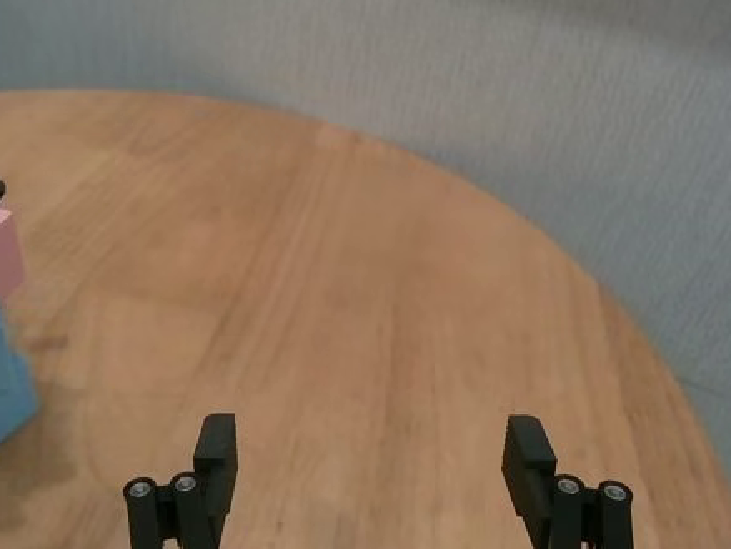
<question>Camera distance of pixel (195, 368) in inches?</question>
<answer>11.5 inches.</answer>
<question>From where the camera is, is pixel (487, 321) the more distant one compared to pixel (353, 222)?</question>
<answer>No.</answer>
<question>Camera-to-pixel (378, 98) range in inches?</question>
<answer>19.1 inches.</answer>
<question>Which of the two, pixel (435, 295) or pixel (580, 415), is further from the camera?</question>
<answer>Pixel (435, 295).</answer>
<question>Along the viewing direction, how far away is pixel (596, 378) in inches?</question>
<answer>12.8 inches.</answer>
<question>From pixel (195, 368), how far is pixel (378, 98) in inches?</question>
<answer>10.8 inches.</answer>
